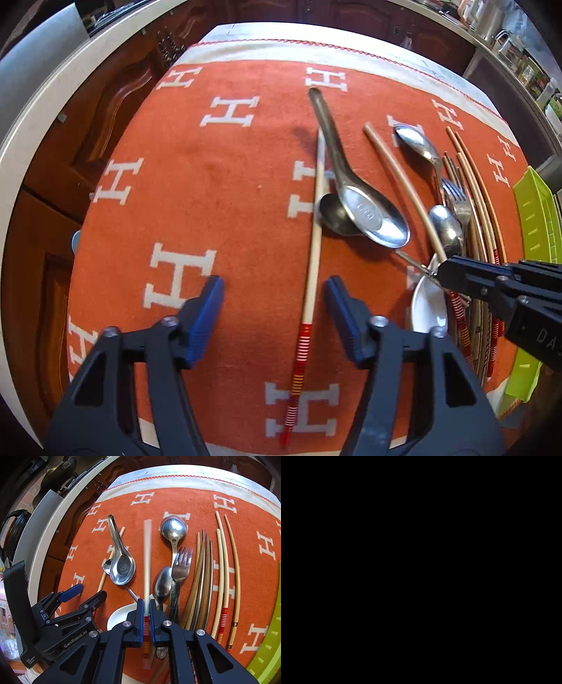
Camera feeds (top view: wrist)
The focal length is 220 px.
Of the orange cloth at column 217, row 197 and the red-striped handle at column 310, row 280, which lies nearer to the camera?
red-striped handle
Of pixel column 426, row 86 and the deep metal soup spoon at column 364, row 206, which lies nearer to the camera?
deep metal soup spoon at column 364, row 206
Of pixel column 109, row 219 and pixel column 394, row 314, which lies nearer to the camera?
pixel column 394, row 314
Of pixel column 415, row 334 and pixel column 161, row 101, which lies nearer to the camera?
pixel column 415, row 334
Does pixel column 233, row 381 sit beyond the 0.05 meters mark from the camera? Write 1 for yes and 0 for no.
1
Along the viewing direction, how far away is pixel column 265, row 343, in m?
0.112
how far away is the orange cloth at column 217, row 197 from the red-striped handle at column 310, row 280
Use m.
0.083
